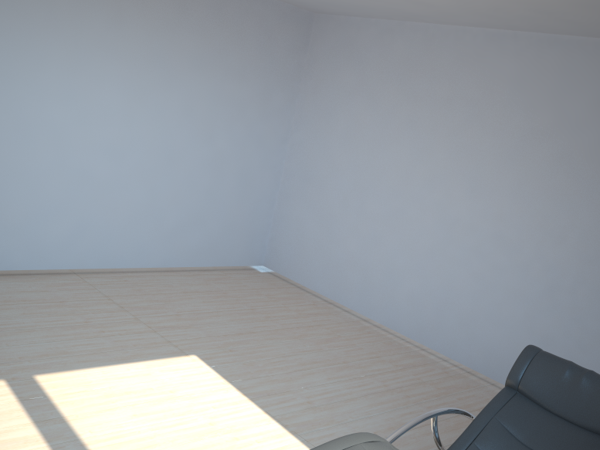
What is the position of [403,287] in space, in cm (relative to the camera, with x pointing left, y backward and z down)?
(-99, -653, 60)

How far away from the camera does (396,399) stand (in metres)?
5.08

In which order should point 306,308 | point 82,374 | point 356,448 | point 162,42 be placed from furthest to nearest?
point 306,308, point 162,42, point 82,374, point 356,448

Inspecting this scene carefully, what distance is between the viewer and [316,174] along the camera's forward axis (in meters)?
7.41

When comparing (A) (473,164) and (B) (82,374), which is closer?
(B) (82,374)

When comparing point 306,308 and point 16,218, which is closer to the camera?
point 16,218

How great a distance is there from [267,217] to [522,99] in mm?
3229

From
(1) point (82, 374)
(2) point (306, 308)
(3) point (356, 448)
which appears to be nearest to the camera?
(3) point (356, 448)

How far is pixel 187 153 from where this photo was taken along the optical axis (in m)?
6.86

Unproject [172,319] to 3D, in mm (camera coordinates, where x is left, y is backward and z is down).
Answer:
(1066, -5747, 789)

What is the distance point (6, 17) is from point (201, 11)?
5.95ft

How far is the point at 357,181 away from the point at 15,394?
4.00m

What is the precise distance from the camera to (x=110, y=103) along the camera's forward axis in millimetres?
6165

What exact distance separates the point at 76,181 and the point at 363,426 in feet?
11.1

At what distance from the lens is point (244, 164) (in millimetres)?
7393

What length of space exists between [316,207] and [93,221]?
7.67ft

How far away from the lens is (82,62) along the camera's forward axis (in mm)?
5894

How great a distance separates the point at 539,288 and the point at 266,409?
2.51 m

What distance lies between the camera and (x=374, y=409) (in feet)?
15.8

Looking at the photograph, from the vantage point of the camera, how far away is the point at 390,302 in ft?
21.8

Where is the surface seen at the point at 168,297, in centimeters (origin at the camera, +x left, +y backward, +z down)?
(120, -628, 66)

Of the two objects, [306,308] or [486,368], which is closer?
[486,368]

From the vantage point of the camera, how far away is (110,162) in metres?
6.33
